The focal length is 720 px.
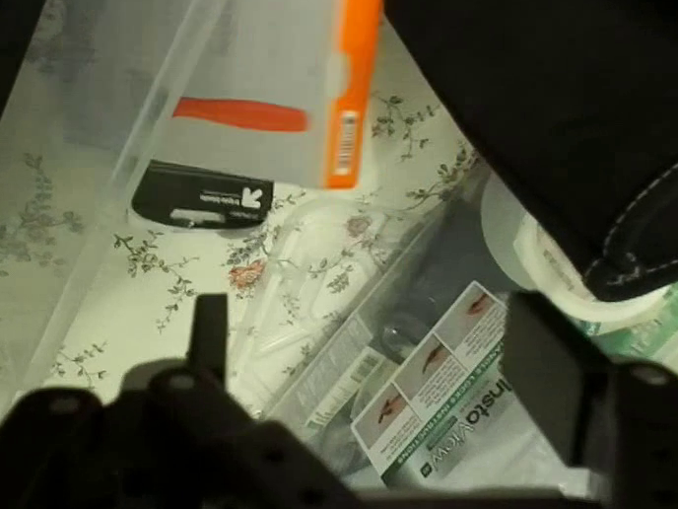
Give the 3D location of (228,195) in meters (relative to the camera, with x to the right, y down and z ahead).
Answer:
(-0.083, -0.044, 0.535)

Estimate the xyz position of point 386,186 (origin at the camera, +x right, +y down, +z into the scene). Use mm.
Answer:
(39, -57, 617)

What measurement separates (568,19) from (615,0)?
0.022 m

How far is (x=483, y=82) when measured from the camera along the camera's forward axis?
1.321 ft

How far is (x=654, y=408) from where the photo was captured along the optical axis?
119 mm

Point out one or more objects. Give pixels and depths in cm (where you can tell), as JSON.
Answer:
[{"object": "whitish printed box marked InstaView", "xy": [458, 416], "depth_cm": 52.6}, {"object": "orange-edged package", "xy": [276, 60]}]

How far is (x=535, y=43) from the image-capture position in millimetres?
387

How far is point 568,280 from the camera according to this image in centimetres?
59.4

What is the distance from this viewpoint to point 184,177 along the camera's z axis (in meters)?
0.512

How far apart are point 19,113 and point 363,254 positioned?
0.317 metres

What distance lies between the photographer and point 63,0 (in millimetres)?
430

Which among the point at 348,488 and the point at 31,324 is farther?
the point at 31,324

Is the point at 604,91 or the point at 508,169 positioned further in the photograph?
the point at 508,169

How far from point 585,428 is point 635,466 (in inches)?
1.65

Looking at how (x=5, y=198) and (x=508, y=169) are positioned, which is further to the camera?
(x=5, y=198)

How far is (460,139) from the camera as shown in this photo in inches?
24.35

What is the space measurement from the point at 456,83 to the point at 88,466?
350mm

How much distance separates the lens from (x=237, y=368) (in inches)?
25.99
